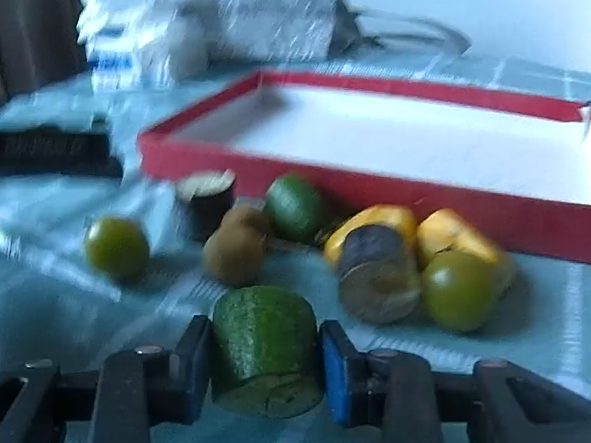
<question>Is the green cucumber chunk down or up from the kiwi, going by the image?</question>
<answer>down</answer>
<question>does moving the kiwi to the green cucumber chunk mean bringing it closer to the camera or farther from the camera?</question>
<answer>closer</answer>
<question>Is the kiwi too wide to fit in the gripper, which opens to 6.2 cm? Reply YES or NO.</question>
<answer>NO</answer>
